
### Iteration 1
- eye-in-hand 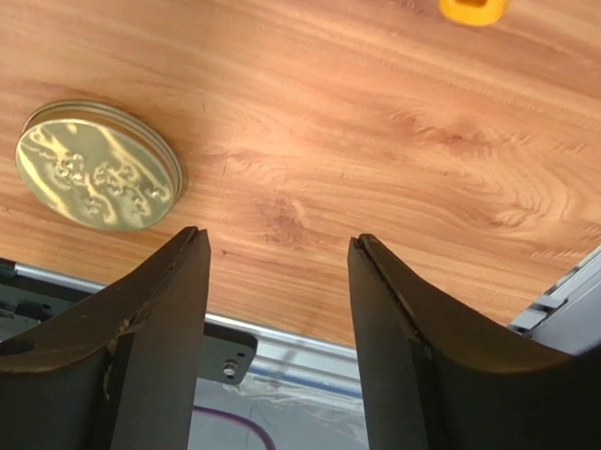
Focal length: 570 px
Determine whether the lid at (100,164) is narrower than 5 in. Yes.

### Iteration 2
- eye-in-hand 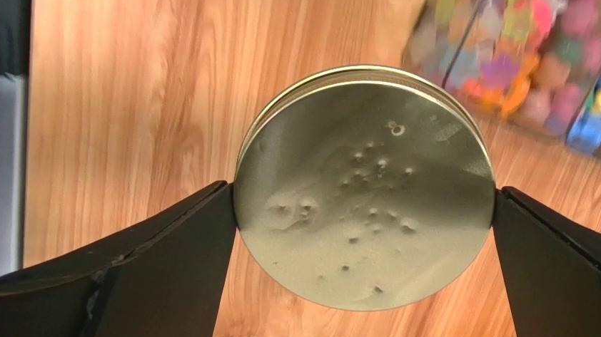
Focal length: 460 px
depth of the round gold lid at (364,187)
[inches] 5.4
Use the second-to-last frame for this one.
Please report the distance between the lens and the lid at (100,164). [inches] 11.2
